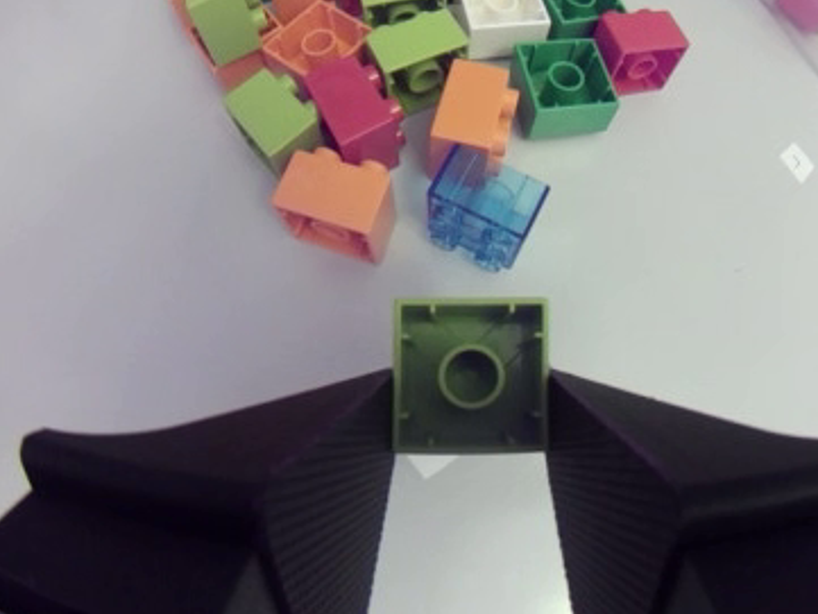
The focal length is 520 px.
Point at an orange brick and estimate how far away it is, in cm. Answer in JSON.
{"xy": [334, 195], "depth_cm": 14.4}
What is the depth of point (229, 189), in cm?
17.5
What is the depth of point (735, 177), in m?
0.194
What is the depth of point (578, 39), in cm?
17.9
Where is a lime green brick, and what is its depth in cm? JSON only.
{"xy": [275, 116], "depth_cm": 15.1}
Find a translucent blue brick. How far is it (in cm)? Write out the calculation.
Pixel: (486, 205)
Opposite edges: (431, 185), (526, 232)
Span in the image = √((526 − 431)² + (232 − 185)²) = 106 px
Actual span ≈ 3.1 cm
Distance = focal length × actual span / span in the image = 520 × 3.1 / 106 = 15.2 cm
